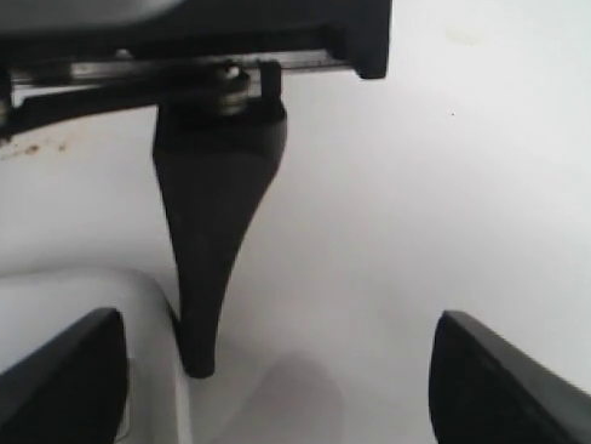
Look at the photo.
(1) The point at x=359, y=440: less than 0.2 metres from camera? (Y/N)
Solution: Y
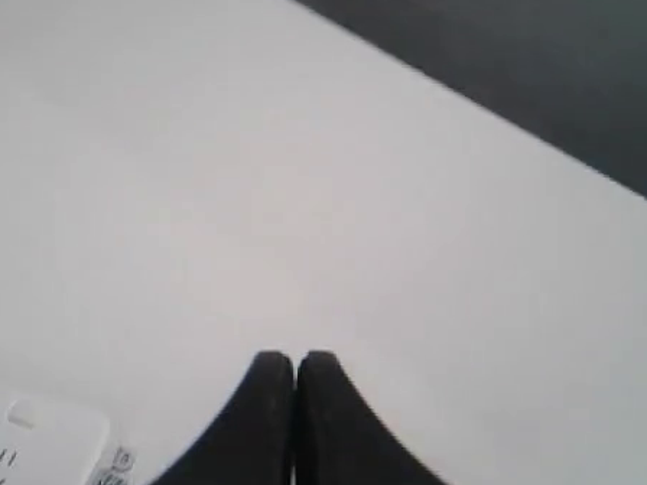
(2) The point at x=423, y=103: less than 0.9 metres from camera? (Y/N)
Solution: Y
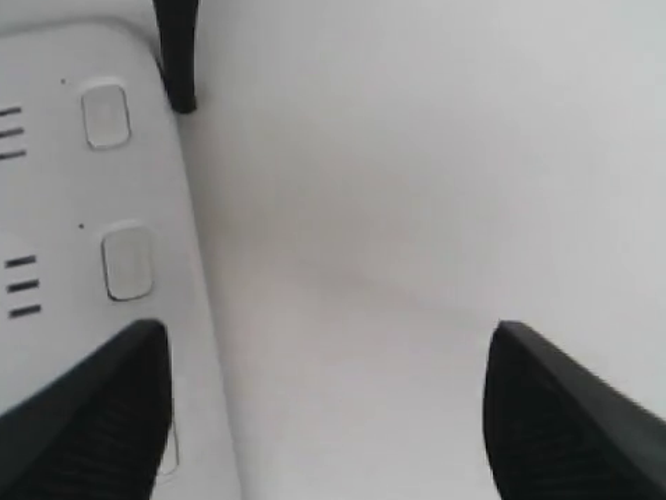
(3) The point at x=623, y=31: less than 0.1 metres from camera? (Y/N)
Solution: N
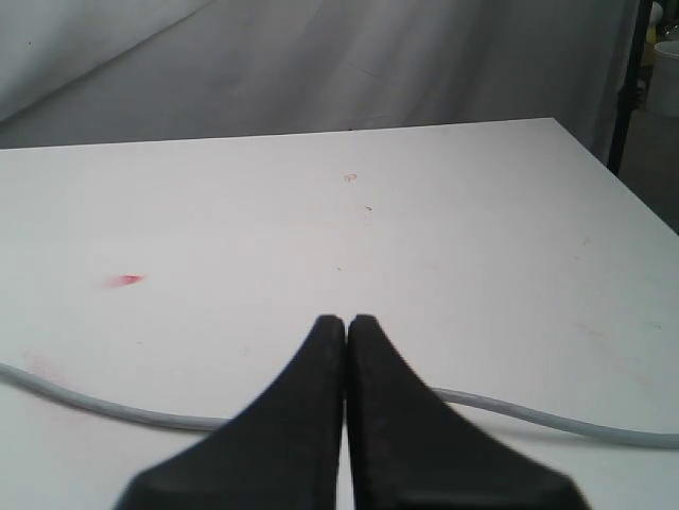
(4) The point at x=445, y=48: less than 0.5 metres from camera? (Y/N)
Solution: N
